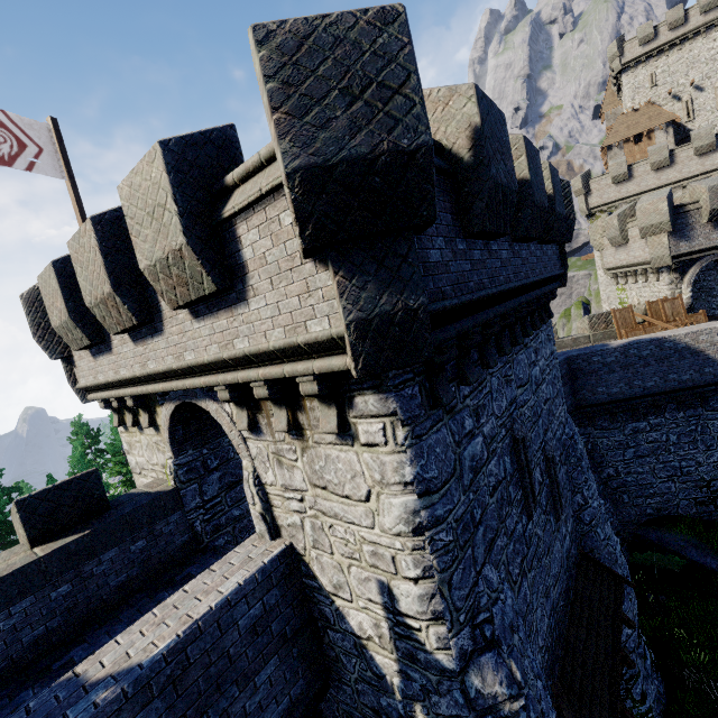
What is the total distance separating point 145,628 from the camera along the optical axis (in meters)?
4.94

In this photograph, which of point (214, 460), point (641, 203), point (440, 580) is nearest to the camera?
point (440, 580)

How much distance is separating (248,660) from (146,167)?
698 centimetres

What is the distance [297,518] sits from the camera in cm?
595

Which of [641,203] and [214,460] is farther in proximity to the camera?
[641,203]

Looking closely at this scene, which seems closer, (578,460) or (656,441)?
(578,460)

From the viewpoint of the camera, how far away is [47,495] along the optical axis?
23.0 feet

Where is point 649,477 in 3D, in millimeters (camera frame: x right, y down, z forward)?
(14402, 5878, 17828)

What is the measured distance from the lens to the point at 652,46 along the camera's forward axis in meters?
40.0

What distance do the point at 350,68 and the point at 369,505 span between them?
4.81 meters

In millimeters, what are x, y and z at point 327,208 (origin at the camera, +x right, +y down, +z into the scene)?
(-290, -1369, 3258)

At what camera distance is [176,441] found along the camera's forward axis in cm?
830

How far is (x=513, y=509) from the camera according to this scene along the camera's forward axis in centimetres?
686

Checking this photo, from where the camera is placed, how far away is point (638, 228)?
65.3ft

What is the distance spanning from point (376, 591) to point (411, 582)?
76 cm

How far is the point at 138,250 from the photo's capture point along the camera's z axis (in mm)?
5020

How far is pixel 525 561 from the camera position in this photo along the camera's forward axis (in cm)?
709

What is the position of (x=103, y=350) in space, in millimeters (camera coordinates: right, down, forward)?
(-5771, -190, 8117)

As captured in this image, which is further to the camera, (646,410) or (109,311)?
(646,410)

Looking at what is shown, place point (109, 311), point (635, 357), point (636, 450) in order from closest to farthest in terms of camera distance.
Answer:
point (109, 311), point (635, 357), point (636, 450)

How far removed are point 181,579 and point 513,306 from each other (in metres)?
8.82

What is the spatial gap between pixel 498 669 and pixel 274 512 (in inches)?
158

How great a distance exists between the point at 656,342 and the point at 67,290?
21632 mm
